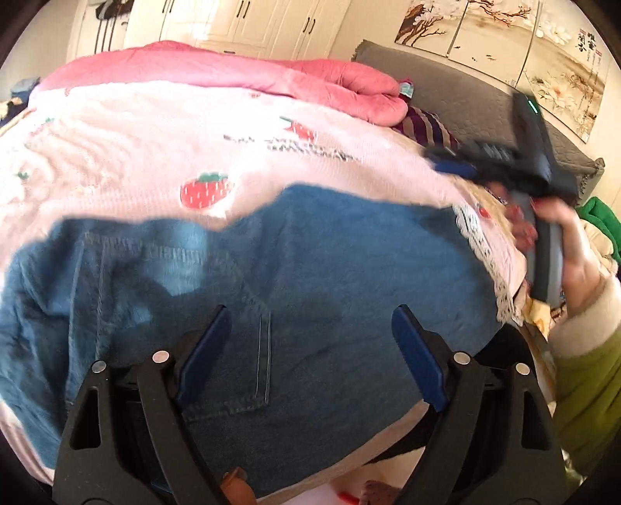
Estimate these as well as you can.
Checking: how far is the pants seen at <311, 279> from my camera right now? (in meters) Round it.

About 0.15 m.

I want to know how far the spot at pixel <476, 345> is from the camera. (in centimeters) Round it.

The camera is 20 cm from the spot at pixel <476, 345>.

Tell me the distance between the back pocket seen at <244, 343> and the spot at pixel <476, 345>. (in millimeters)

Somewhere around 235 mm.

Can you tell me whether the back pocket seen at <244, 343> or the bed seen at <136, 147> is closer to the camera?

the back pocket

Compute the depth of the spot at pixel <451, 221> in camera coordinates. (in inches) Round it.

Approximately 11 in.

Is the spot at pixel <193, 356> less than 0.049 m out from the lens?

No

